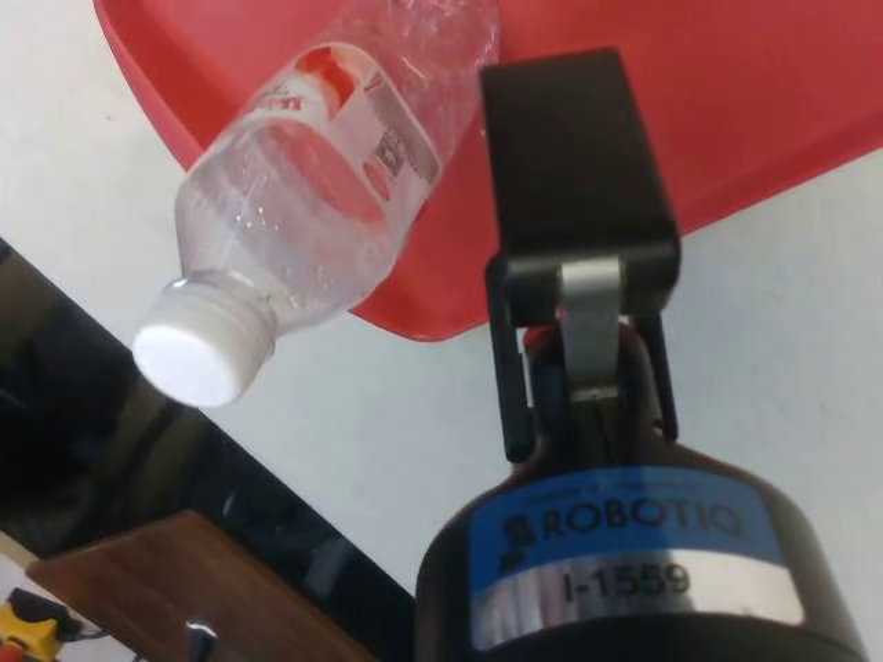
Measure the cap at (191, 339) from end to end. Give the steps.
Actual size ≈ 3.1 cm
Opposite edges: (151, 312), (253, 380)
Size in pixels = √((253 − 151)² + (380 − 312)²) = 123 px
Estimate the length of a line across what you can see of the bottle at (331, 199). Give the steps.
Actual size ≈ 6.3 cm
Opposite edges: (239, 117), (396, 256)
Size in pixels = √((396 − 239)² + (256 − 117)²) = 210 px
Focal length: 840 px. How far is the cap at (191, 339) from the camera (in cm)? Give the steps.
Distance = focal length × actual size / size in pixels = 840 × 3.1 / 123 = 21.2 cm
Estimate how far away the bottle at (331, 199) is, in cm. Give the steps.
Distance = focal length × actual size / size in pixels = 840 × 6.3 / 210 = 25.2 cm
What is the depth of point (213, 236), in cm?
23.6
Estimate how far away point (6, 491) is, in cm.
153.4
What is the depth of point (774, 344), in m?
0.44
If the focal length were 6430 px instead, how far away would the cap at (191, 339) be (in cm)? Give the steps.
Distance = focal length × actual size / size in pixels = 6430 × 3.1 / 123 = 162.1 cm
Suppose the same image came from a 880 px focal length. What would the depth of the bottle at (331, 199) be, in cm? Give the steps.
Distance = focal length × actual size / size in pixels = 880 × 6.3 / 210 = 26.4 cm
